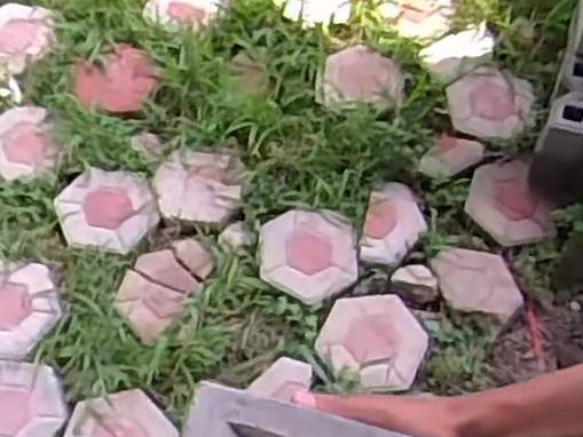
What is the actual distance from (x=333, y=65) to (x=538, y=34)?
0.492m

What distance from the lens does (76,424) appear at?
152.1cm

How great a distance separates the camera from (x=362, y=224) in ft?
5.671

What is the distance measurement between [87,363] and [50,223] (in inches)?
12.43

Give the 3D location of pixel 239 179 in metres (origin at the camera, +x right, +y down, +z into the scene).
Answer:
(-0.109, -0.084, 1.764)

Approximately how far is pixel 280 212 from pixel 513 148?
1.755 feet

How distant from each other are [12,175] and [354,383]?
840mm

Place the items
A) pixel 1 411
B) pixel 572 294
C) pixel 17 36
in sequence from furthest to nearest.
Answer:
pixel 17 36
pixel 572 294
pixel 1 411

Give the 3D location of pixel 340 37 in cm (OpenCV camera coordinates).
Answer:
(11.7, -43.1, 198.7)

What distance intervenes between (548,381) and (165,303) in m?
1.191

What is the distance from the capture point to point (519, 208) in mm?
1752

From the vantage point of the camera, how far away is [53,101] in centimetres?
179.1

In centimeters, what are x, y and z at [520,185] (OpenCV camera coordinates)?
(48.6, -6.9, 177.8)

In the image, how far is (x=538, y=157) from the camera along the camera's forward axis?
181.8 cm

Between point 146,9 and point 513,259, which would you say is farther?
point 146,9

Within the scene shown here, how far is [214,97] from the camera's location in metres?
1.828

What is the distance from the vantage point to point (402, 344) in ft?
5.203

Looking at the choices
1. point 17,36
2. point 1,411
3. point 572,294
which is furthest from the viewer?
point 17,36

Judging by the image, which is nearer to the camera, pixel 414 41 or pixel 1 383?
pixel 1 383

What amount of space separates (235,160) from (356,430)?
1314 millimetres

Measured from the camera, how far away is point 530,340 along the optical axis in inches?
64.03

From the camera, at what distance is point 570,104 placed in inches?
64.87

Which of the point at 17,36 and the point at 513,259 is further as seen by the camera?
the point at 17,36
